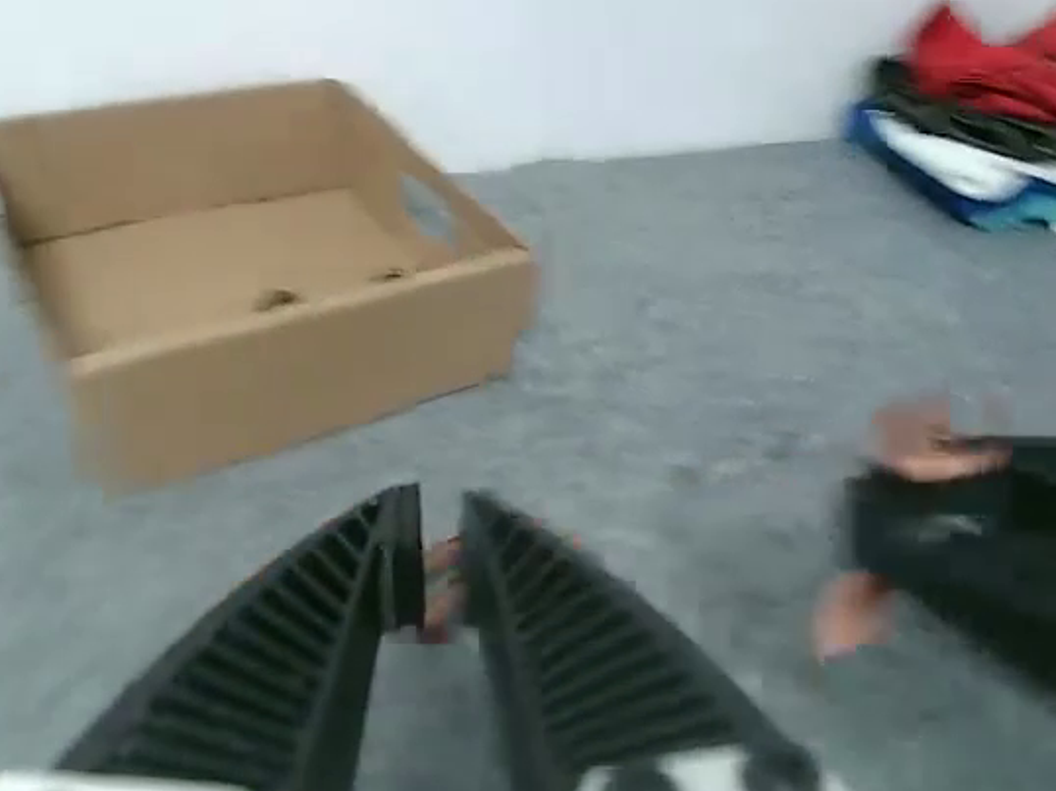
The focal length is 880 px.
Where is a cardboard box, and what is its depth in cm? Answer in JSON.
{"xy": [273, 373], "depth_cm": 33.2}
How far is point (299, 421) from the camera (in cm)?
35.6
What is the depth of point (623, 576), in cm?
33.6
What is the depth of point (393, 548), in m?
0.113
